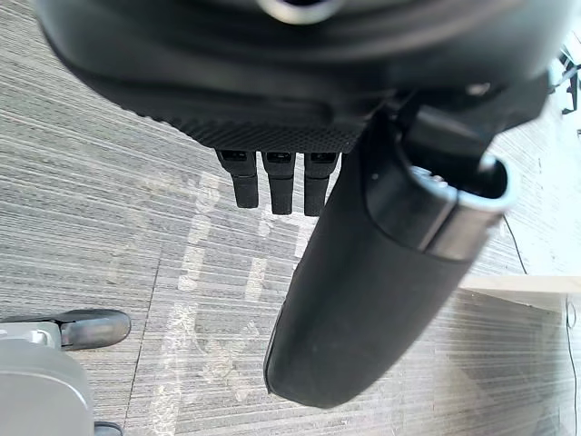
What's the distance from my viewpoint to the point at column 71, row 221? Looks like 19.2 inches.
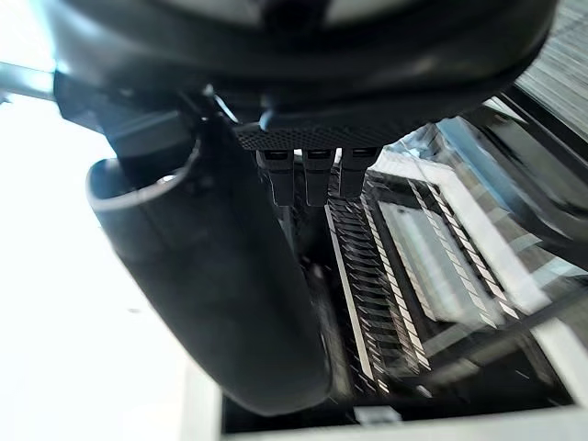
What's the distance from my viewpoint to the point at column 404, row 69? Looks like 1.9 inches.
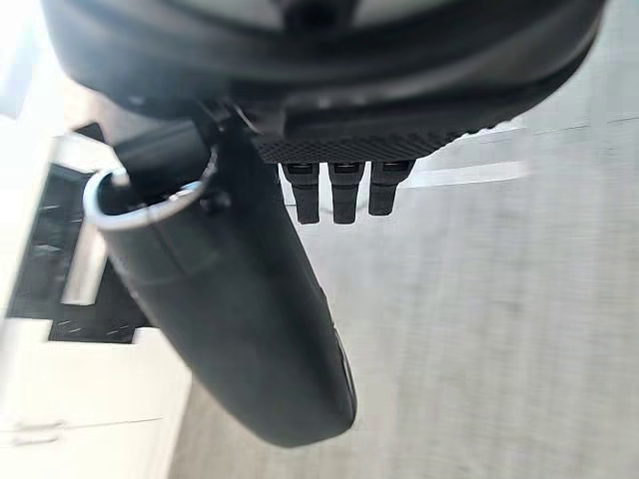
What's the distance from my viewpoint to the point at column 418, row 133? Looks like 2.5 inches.
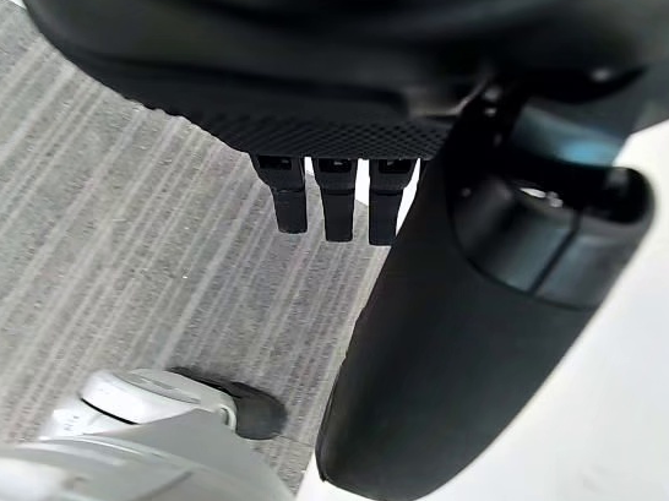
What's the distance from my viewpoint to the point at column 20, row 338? Looks like 20.1 inches.
